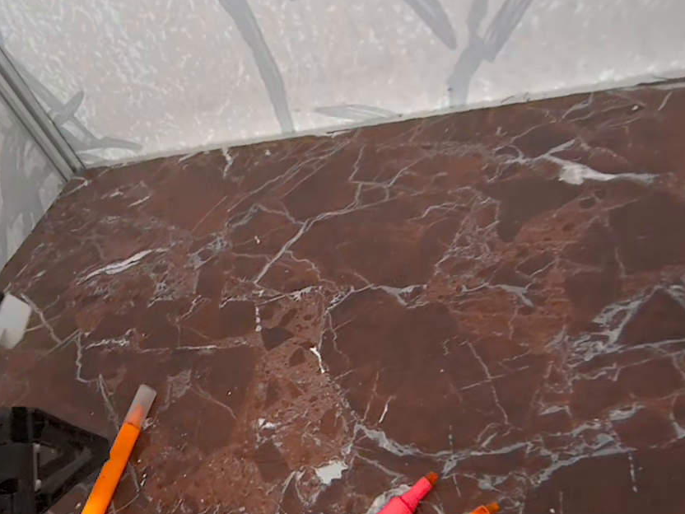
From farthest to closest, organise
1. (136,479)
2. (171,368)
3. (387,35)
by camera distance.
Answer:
1. (387,35)
2. (171,368)
3. (136,479)

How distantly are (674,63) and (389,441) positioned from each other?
41.0 cm

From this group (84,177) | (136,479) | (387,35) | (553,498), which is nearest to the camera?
(553,498)

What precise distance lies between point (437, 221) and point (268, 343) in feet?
0.564

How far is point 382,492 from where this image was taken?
13.44 inches

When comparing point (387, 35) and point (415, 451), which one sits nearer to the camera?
point (415, 451)

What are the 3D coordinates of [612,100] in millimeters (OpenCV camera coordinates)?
(222, -118, 525)

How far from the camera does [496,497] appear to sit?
0.321 meters

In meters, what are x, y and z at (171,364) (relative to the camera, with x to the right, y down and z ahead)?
(-0.154, 0.091, 0.473)

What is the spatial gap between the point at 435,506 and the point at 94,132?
0.711 meters

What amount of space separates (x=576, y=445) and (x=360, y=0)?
438mm

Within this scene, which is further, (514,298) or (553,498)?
(514,298)

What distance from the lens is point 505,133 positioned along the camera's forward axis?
54.1cm

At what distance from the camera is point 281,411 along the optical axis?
0.404m

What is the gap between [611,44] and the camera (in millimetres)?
554

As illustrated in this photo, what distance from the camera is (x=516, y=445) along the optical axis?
13.35 inches

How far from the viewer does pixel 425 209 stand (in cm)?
50.4

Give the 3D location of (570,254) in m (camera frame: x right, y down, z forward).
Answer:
(0.158, 0.001, 0.426)

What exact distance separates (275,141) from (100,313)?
0.274 meters

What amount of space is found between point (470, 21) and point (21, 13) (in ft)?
1.796

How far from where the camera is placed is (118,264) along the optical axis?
61.0 cm

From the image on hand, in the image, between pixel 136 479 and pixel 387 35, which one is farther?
pixel 387 35

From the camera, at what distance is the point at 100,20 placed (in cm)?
67.6
